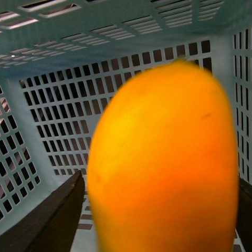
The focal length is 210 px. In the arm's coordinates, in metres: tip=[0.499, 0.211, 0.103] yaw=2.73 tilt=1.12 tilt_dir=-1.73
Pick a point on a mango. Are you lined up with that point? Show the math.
Mango: at (163, 158)
Spot straight below the gripper: (148, 175)
Gap right in the image ≈ 0.017 m
Gap up in the image ≈ -0.004 m
Image right, in the arm's axes = (cos(yaw), sin(yaw)) = (cos(2.73), sin(2.73)) = (-0.916, 0.400)
Image up, in the arm's axes = (-sin(yaw), cos(yaw)) = (-0.400, -0.916)
Move = gap right × image right + gap up × image up = 0.017 × (-0.916, 0.400) + (-0.004) × (-0.400, -0.916) = (-0.014, 0.010) m
Target = tip + move = (0.499, 0.211) + (-0.014, 0.010) = (0.485, 0.221) m
Length of the move = √((-0.014)² + 0.010²) = 0.017 m
Lined up (within 0.02 m)? 0.017 < 0.02, so yes
